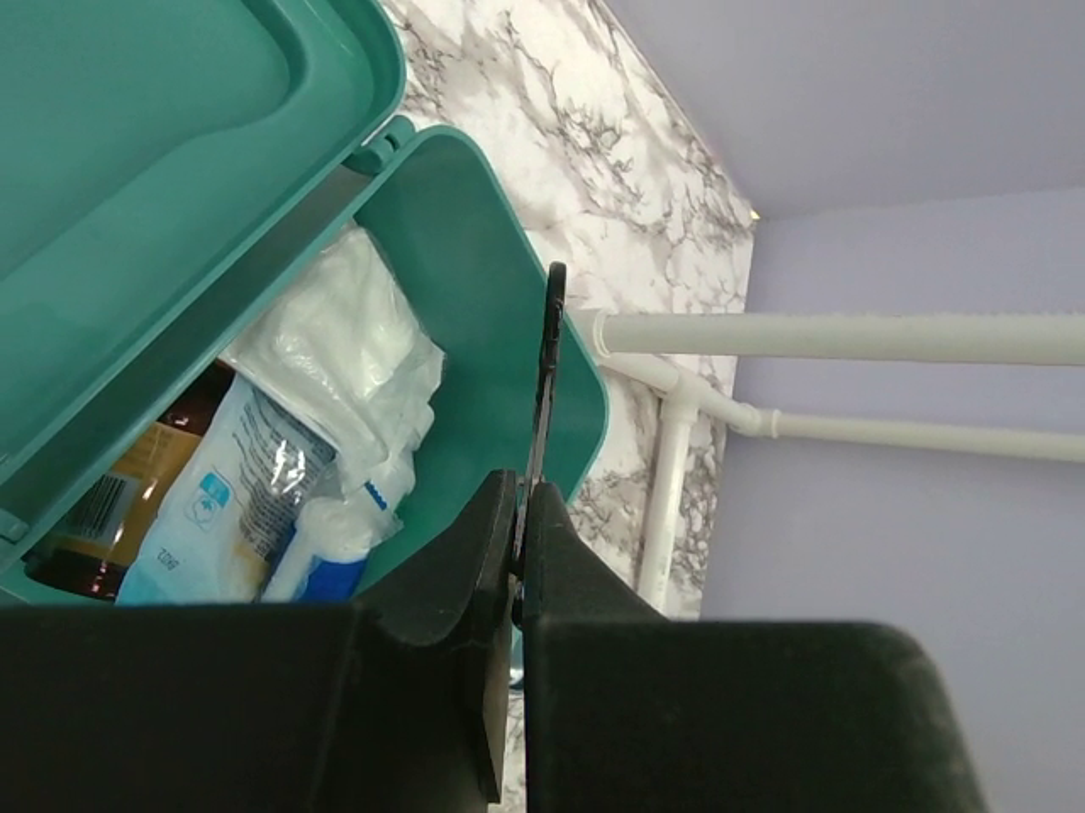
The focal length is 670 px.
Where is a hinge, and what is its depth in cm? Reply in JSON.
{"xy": [375, 153], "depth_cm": 19.0}
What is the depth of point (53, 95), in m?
0.163
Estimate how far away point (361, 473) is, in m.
0.257
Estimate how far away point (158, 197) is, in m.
0.169
